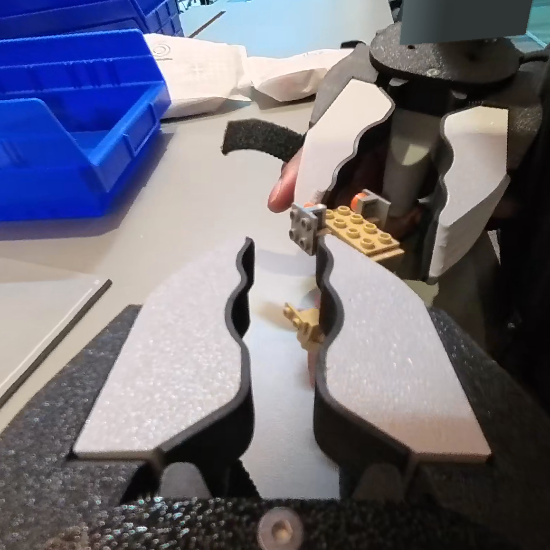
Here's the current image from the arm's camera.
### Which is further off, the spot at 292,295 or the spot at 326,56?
the spot at 326,56

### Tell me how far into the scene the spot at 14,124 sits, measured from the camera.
271 mm

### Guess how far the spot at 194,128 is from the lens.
466 mm

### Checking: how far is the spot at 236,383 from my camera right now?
74 mm

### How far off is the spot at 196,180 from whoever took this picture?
368 mm

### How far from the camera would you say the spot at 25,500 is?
58 mm

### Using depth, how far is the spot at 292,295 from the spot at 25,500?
197 mm

